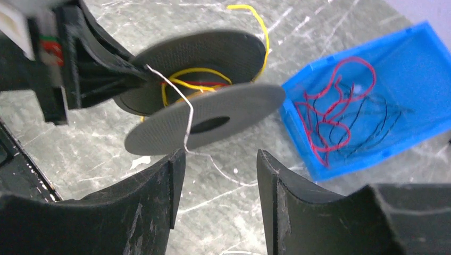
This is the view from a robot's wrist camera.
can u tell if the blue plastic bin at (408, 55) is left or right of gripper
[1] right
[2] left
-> 1
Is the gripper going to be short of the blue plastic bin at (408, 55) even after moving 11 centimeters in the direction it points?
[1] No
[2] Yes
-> 2
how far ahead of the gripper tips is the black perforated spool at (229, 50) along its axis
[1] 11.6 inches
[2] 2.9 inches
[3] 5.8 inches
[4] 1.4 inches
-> 3
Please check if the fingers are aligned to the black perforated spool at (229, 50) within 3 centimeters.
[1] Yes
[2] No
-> 1
